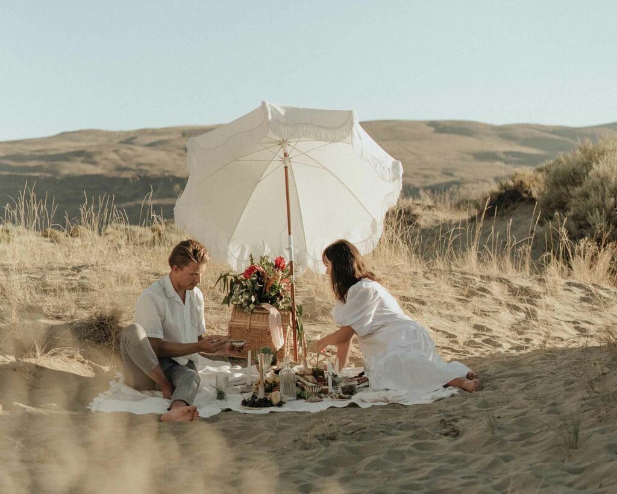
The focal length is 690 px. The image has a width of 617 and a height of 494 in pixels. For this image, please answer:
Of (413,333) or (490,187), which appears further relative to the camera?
(490,187)

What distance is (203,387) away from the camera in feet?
17.8

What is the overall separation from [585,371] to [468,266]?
517cm

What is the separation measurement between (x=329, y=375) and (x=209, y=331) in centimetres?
226

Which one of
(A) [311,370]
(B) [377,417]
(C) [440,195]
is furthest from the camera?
(C) [440,195]

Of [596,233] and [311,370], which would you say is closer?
[311,370]

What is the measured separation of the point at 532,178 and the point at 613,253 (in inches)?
226

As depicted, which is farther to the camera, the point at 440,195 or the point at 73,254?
the point at 440,195

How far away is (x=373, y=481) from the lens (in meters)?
3.38

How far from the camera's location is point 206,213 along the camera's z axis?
5.99 m

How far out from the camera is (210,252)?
6016mm

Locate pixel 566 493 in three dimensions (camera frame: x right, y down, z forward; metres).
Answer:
(1.12, 1.07, 2.98)

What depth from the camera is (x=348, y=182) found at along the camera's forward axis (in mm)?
6062

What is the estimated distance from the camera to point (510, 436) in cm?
386

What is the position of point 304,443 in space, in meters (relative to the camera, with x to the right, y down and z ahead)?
(-0.02, 1.15, 4.01)

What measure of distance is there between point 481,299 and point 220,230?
165 inches

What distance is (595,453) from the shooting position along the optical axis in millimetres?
3395

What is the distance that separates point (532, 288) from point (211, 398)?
5.76 meters

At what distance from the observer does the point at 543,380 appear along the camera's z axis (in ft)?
17.0

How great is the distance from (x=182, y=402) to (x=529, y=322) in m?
4.93

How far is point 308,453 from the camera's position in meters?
3.84

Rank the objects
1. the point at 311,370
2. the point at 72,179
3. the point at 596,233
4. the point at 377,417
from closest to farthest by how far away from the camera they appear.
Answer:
1. the point at 377,417
2. the point at 311,370
3. the point at 596,233
4. the point at 72,179

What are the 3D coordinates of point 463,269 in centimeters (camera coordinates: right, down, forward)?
(228, 33, 1011)
